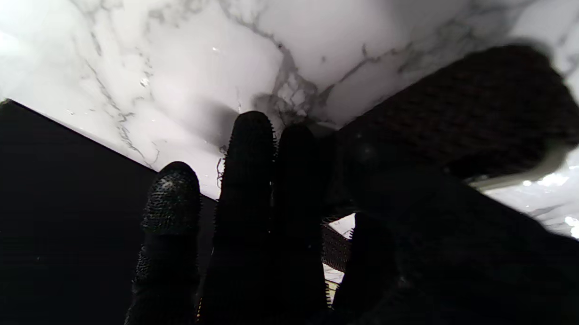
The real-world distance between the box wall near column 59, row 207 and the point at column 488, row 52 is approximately 7.9 in.
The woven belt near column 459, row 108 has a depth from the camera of 3.3 in.
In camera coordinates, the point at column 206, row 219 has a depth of 7.8 in.
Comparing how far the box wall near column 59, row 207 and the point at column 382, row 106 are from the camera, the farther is the box wall near column 59, row 207.
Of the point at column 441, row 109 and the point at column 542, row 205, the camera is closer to the point at column 441, row 109.
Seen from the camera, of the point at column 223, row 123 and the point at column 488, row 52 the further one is the point at column 223, row 123.
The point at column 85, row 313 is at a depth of 5.0 in.
